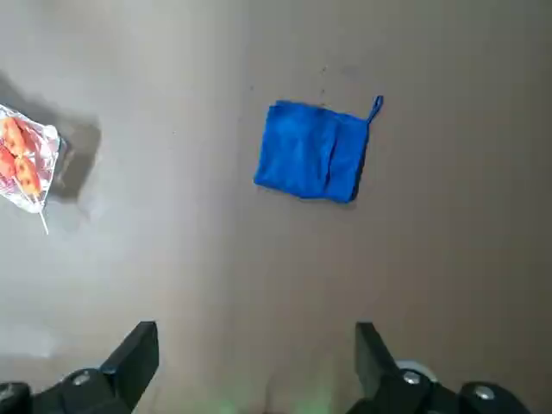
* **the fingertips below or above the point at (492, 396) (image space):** Above.
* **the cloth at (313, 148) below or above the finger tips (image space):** Above.
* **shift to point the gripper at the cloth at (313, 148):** Right by 67 millimeters / up by 107 millimeters.
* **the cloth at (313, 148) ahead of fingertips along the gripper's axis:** 416 millimeters.
